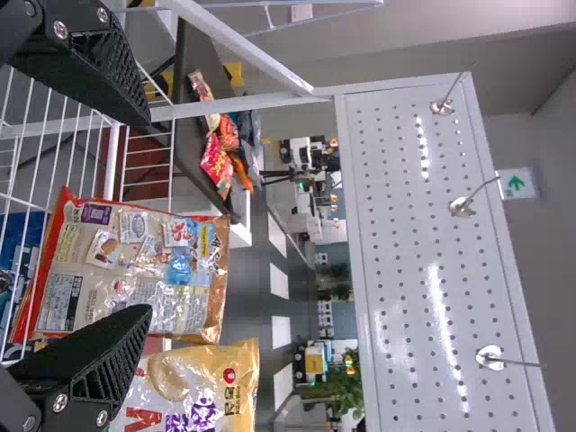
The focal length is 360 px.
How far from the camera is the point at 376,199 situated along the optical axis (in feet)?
1.498

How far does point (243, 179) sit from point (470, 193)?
52.60 inches

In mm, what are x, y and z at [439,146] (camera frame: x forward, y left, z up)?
(467, -195, 90)

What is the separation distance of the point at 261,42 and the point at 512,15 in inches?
51.52

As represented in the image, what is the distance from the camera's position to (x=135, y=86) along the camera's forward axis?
0.123m

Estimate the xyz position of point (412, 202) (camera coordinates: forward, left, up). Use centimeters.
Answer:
(44.8, -15.2, 1.4)

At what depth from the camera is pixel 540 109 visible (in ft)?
7.548

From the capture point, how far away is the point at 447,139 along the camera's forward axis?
18.42 inches

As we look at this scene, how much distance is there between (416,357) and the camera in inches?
15.54

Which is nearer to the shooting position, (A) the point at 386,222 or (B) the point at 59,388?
(B) the point at 59,388

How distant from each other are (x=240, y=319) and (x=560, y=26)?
401.5 cm

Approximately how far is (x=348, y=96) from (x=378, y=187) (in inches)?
5.72

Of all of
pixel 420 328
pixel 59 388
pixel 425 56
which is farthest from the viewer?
pixel 425 56

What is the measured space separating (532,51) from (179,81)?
6.024 ft

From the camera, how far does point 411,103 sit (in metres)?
0.493

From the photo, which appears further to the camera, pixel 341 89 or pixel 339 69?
pixel 339 69

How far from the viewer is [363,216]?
0.453 m

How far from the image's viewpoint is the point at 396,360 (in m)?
0.397

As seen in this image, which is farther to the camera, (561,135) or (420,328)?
(561,135)

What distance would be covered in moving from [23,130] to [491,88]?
2.392m

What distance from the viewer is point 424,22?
186.6 centimetres

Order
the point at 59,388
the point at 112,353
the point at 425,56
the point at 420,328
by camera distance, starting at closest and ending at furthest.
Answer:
the point at 59,388 → the point at 112,353 → the point at 420,328 → the point at 425,56

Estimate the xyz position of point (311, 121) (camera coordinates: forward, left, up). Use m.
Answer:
(2.418, -0.135, 0.634)
